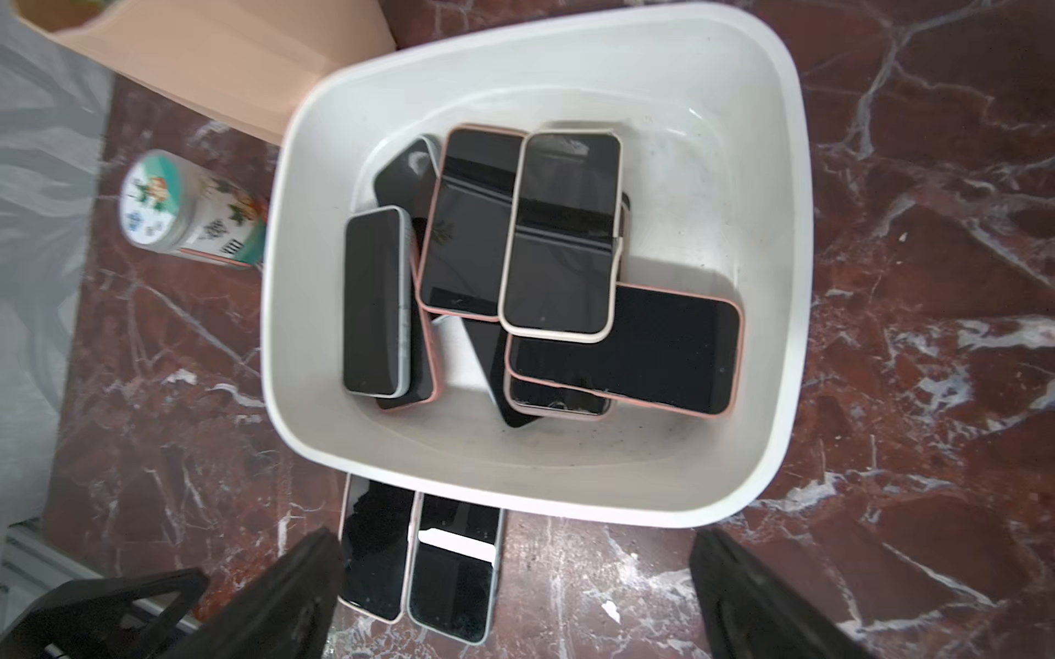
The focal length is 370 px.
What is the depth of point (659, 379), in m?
0.245
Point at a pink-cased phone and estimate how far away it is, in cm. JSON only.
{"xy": [518, 376], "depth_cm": 26.0}
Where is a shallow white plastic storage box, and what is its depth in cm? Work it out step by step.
Location: (683, 74)
Edges: (269, 235), (810, 274)
Size in pixels = √((810 - 269)² + (274 - 235)²) = 542 px
Physical size ≈ 36.1 cm
Depth = focal length · physical size / size in pixels = 370 · 36.1 / 542 = 24.6 cm
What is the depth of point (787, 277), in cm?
19.3
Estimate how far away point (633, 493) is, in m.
0.222
